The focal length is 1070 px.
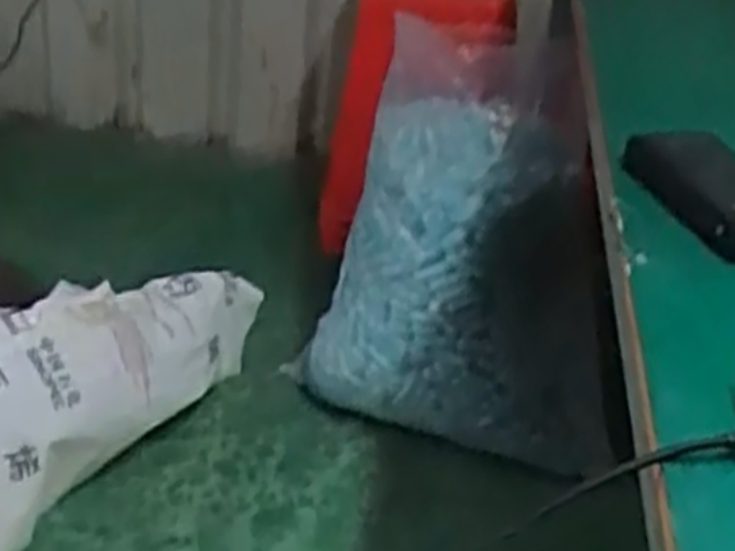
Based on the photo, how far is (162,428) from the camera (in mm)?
1462

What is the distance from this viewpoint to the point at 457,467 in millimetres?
1477

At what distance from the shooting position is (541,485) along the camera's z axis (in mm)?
1447

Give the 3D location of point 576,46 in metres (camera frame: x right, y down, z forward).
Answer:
(0.266, -0.292, 1.390)

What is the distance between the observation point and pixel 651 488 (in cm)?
53.0

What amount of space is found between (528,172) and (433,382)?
1.032ft

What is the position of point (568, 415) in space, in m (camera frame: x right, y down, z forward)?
(0.275, 0.192, 1.484)

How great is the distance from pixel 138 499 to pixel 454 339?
0.466 meters

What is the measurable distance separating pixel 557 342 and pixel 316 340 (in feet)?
1.185

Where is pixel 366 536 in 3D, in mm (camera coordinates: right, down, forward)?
(-1, 338, 1387)

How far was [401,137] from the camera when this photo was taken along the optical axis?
4.682ft

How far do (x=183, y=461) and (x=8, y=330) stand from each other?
1.101ft

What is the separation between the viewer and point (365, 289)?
4.766 ft

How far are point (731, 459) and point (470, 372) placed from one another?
91.9 cm

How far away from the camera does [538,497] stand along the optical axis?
143.4cm

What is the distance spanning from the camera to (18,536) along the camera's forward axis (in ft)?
4.544

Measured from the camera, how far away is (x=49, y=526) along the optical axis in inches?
54.90

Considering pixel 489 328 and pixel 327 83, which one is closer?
pixel 489 328

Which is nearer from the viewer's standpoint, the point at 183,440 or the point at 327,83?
the point at 183,440

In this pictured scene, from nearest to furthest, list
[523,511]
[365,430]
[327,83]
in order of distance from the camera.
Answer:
1. [523,511]
2. [365,430]
3. [327,83]

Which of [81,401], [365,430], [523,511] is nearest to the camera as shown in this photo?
[81,401]

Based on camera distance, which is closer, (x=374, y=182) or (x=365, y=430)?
(x=374, y=182)

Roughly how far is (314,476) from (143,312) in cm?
33.7
